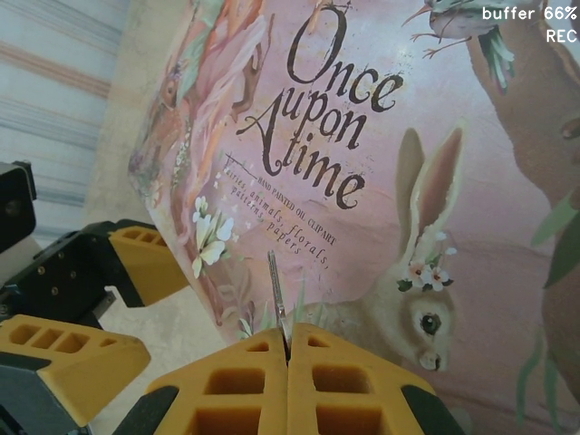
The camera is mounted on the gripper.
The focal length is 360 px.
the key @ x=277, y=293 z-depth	4.4 inches.
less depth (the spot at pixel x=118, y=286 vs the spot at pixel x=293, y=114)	The spot at pixel x=293, y=114.
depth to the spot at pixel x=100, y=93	27.4 inches.
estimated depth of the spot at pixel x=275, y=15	5.3 inches.
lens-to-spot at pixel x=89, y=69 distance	26.7 inches.
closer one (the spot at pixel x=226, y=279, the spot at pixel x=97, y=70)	The spot at pixel x=226, y=279.
